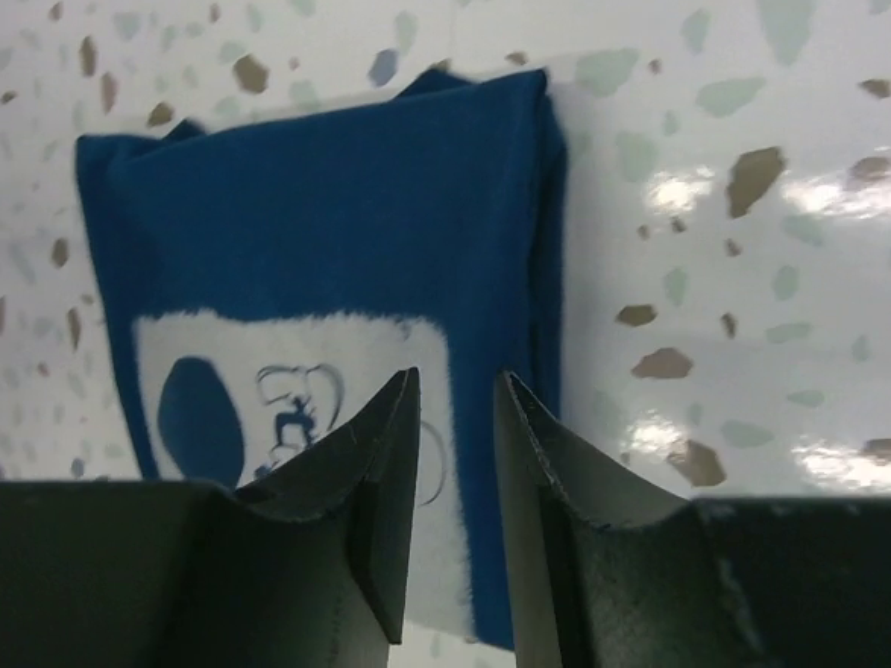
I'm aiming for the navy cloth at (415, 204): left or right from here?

Left, judging by the image.

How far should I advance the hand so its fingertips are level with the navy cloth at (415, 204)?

About 0.083 m.

